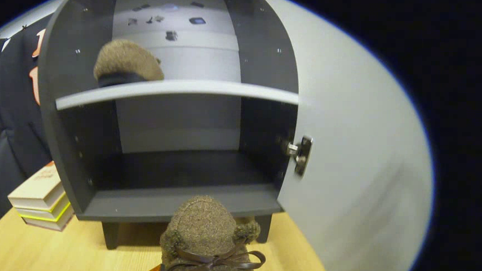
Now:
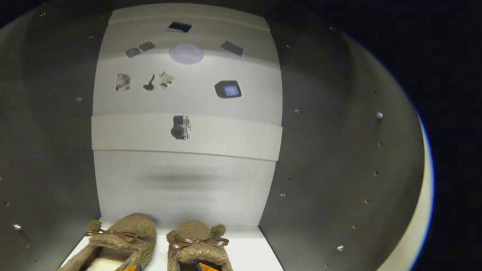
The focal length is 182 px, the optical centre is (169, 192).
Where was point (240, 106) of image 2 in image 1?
[206, 27]
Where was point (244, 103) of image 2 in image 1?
[208, 26]
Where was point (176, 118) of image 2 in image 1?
[168, 32]
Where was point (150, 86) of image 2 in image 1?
[150, 22]
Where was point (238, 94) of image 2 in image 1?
[204, 22]
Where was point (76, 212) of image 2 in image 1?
hidden
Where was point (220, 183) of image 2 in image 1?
[203, 64]
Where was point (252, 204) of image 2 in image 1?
[230, 77]
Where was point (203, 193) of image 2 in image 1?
[193, 70]
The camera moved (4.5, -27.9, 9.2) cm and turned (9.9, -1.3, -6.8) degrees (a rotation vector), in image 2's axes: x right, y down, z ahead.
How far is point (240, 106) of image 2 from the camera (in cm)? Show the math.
In image 1: (206, 27)
Lens distortion: too large to triangulate
Depth ≈ 25.0 cm
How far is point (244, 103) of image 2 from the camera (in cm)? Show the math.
In image 1: (208, 26)
Lens distortion: too large to triangulate
Depth ≈ 24.7 cm
